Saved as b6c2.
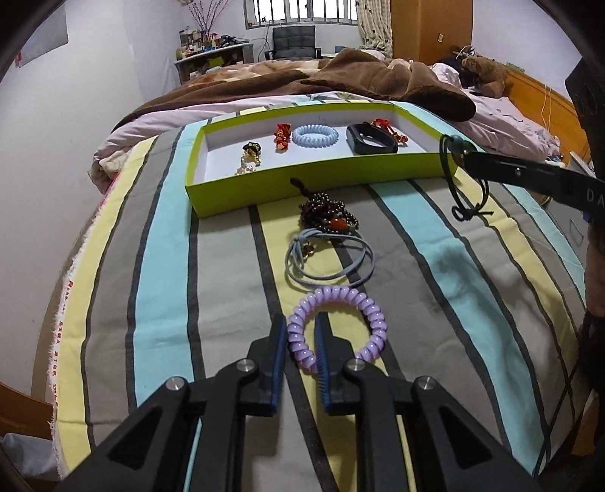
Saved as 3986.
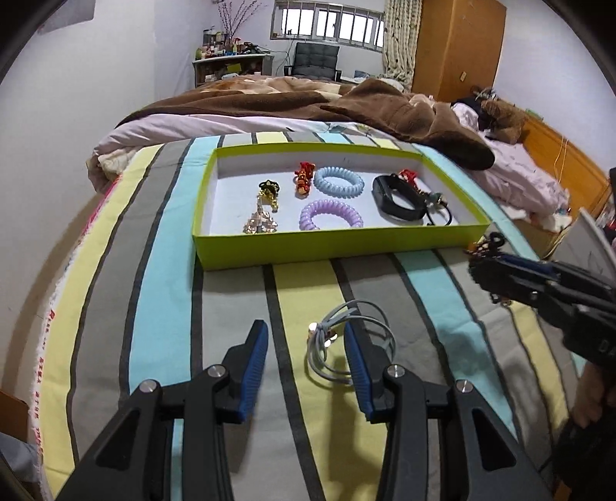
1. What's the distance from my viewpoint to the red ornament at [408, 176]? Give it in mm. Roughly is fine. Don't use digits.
Two hundred fifty-seven millimetres
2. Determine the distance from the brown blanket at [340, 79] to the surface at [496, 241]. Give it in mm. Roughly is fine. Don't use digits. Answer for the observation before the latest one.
Six hundred fifty-three millimetres
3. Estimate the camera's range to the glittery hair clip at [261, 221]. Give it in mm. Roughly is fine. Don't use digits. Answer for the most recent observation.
One hundred ninety-two millimetres
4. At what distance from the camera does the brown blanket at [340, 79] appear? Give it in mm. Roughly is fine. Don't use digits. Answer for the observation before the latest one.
Five hundred thirty-five millimetres
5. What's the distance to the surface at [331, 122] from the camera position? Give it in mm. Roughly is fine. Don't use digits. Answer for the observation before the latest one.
Two hundred eighty-one millimetres
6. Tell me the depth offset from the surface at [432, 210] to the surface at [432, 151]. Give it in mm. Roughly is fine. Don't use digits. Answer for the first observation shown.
Fifty-nine millimetres
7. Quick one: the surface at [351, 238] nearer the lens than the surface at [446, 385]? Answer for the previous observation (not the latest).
No
